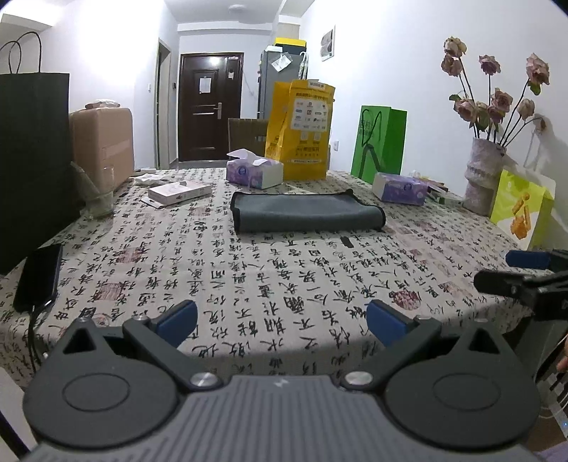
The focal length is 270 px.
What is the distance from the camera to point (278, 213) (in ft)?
1.512

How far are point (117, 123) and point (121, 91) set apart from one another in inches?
97.23

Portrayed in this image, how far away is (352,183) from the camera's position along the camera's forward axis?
0.838m

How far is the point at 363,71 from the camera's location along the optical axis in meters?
1.580

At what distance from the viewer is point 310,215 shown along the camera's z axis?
475mm

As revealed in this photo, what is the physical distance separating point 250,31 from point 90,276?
5223 millimetres

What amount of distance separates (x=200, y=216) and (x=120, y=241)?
0.169m

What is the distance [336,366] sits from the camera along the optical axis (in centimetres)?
25.3

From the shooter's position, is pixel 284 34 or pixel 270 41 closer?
pixel 284 34

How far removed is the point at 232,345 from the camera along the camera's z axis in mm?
235

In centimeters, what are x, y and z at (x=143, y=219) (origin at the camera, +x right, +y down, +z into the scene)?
(-28.1, -3.7, 48.2)

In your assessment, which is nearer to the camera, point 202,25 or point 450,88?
point 450,88

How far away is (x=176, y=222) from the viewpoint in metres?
0.475

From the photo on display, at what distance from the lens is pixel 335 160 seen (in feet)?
7.294

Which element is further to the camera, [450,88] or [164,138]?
[164,138]

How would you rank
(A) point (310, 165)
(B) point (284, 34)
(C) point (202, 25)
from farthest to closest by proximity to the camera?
(C) point (202, 25) → (B) point (284, 34) → (A) point (310, 165)

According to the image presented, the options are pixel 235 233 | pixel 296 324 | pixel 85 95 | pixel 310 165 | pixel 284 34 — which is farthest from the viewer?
pixel 284 34

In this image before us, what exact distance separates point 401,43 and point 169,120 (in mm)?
4081

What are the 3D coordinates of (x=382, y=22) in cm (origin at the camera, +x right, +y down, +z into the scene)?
(63.9, -137.3, 119.2)

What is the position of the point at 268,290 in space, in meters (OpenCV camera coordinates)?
(-0.017, 0.064, 0.317)

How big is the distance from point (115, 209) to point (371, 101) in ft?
5.391

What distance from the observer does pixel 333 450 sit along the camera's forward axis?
0.120ft

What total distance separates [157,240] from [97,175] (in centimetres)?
26.0
